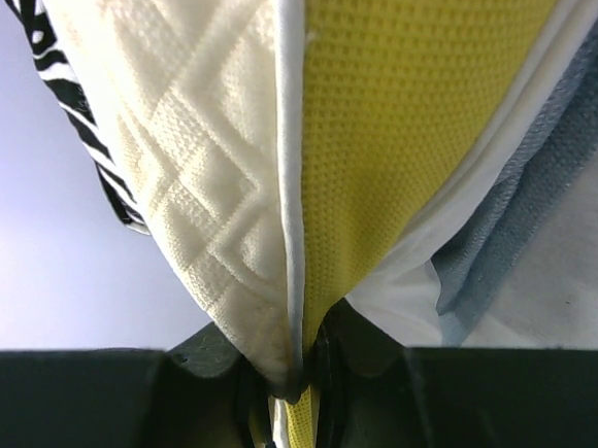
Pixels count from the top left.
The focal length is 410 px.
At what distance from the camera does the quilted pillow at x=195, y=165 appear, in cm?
~7.4 cm
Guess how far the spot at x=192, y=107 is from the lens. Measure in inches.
~2.8 in
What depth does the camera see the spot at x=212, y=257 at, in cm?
~7.8 cm
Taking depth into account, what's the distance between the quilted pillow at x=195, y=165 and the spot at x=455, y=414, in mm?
~59 mm
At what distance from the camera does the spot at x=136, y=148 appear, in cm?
~7.6 cm
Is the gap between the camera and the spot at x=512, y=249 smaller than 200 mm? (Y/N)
Y
